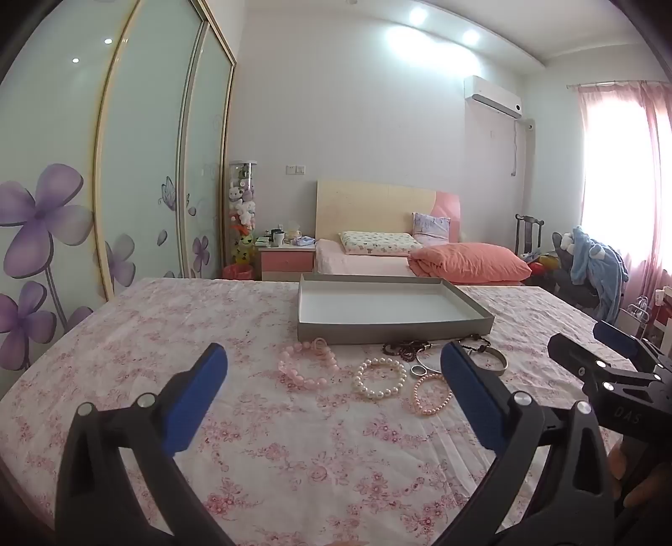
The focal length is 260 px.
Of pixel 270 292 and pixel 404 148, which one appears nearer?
pixel 270 292

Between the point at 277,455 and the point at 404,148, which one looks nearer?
the point at 277,455

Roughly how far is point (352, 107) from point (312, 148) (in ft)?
1.89

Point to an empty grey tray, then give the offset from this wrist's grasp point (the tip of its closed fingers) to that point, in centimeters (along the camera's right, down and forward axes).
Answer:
(395, 326), offset (8.6, 3.9, 22.4)

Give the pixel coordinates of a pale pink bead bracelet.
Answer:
[309,366]

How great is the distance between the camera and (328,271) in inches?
64.91

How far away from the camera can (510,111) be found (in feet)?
6.96

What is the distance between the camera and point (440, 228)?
7.731 feet

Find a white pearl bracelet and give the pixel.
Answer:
[380,378]

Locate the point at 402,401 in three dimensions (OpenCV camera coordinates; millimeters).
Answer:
(74, 141, 253)

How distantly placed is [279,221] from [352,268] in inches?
39.83

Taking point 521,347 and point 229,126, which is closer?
point 521,347

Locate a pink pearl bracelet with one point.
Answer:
(433, 393)

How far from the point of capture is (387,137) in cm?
222.9

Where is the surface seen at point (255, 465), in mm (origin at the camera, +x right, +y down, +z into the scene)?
(-67, 161, 165)

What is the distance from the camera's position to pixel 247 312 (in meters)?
0.43

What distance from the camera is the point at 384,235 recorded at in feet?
7.45

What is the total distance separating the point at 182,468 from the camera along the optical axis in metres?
0.14

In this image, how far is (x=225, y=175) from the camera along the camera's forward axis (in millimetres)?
2110

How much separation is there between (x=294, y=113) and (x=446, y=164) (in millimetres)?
1621

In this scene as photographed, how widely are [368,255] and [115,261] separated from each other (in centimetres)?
167.8
